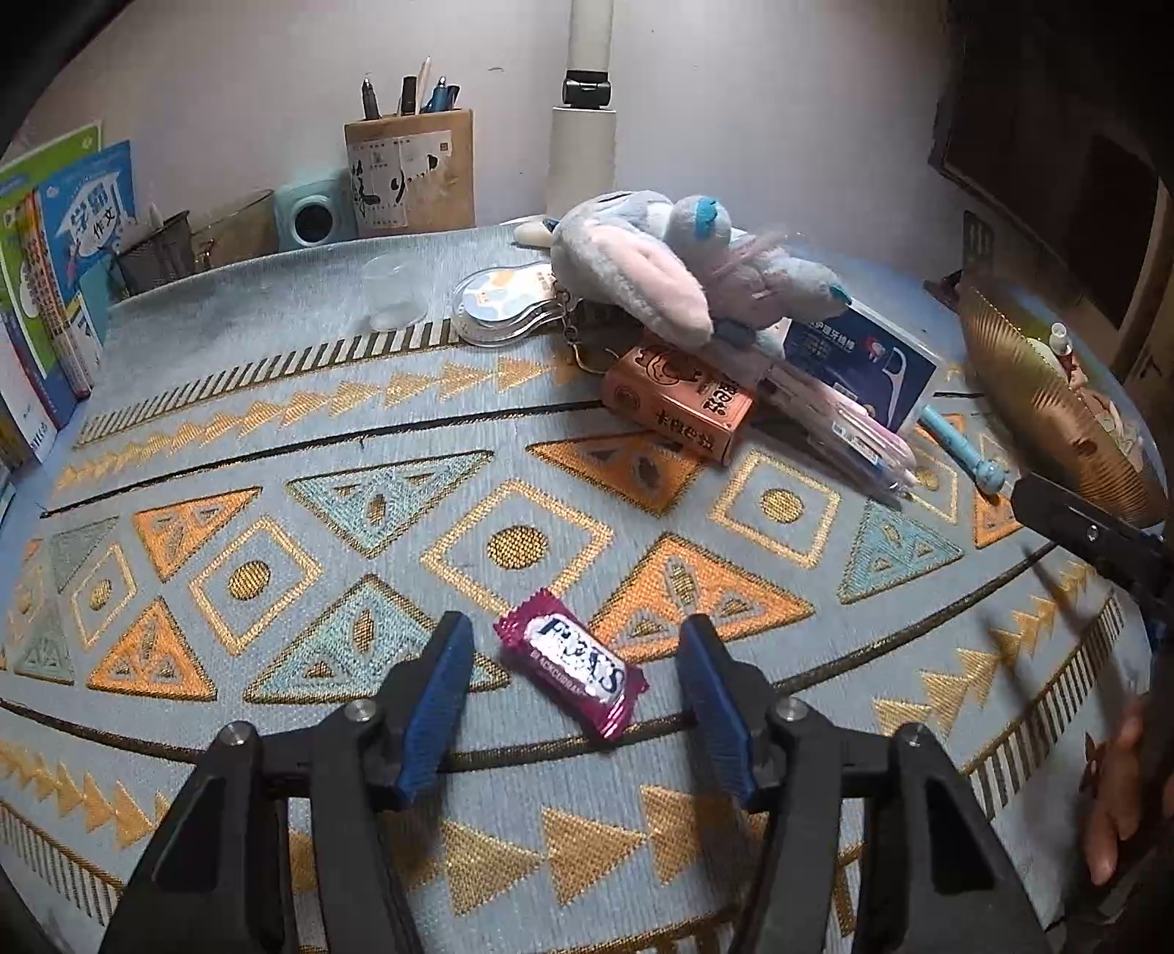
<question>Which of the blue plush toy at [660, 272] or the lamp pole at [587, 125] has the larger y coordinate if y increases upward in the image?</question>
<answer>the lamp pole</answer>
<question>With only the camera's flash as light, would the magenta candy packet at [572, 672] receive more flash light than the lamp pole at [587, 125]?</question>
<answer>yes</answer>
